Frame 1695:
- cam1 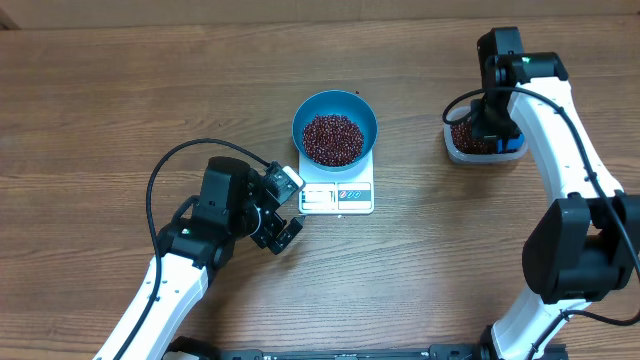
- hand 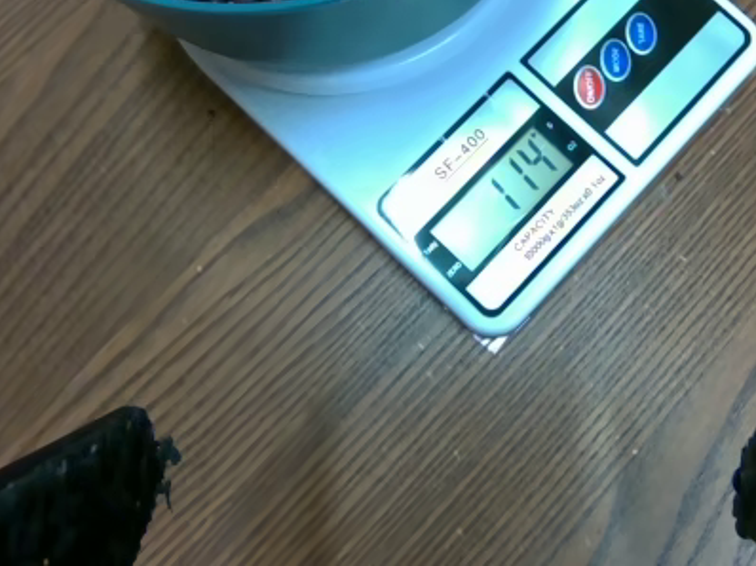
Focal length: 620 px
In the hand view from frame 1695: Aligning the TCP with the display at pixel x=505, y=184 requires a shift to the right.
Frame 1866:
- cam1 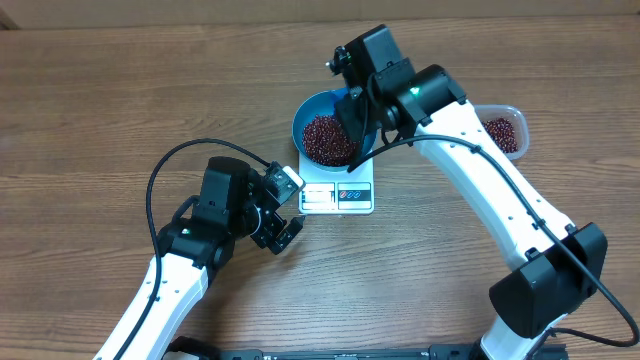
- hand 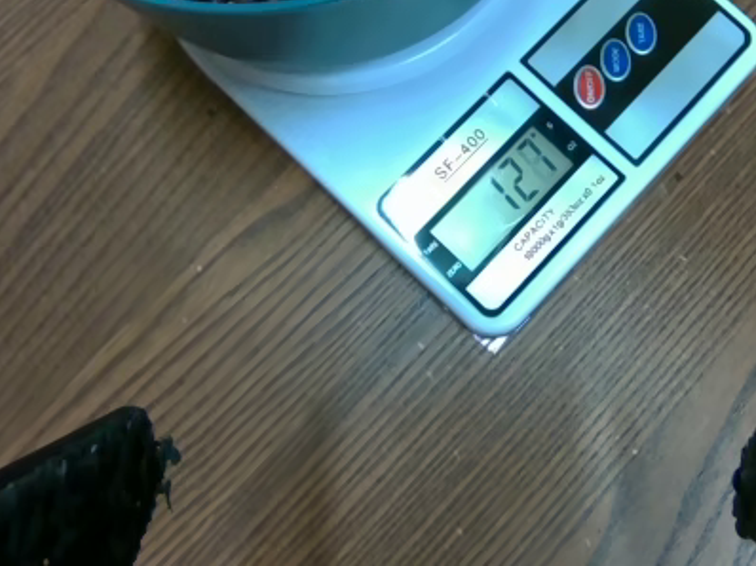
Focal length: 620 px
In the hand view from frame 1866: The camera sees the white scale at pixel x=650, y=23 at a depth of 22 cm.
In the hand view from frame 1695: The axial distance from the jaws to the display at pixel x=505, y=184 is 13 cm.
